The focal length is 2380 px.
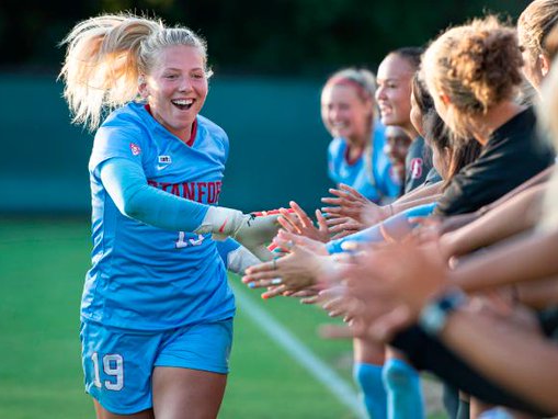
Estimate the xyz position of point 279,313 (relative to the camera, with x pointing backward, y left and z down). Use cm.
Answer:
(-2292, 0, 100)

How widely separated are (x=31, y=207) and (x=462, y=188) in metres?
32.1

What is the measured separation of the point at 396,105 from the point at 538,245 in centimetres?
691

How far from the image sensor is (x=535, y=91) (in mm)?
10022

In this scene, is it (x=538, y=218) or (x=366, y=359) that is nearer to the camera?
(x=538, y=218)

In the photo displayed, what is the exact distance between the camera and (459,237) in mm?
7444

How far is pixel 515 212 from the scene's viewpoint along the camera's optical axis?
23.8 feet

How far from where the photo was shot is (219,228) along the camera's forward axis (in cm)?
927

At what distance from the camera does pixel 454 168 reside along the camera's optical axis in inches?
352

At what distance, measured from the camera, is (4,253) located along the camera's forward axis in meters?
30.5

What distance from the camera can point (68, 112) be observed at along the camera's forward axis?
1596 inches

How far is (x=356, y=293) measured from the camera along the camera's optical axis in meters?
5.32

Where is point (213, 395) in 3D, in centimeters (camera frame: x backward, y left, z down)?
(-984, 27, 77)

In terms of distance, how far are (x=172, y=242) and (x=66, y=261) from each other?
63.6 ft

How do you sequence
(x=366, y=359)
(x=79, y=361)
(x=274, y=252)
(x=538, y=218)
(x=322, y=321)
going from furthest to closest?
(x=322, y=321) → (x=79, y=361) → (x=366, y=359) → (x=274, y=252) → (x=538, y=218)

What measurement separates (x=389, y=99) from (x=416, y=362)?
6500mm

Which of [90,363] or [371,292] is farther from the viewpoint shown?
[90,363]

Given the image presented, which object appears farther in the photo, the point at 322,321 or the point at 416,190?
the point at 322,321

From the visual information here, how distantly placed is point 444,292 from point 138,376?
4.88 meters

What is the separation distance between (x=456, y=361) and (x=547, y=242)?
1.72 ft

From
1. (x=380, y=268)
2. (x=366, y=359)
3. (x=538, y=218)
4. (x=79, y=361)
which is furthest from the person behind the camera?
(x=79, y=361)

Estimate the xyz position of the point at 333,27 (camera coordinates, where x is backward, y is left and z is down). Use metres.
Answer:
(-50.81, -1.17, -3.87)

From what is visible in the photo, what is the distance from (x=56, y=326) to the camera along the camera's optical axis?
20988 millimetres
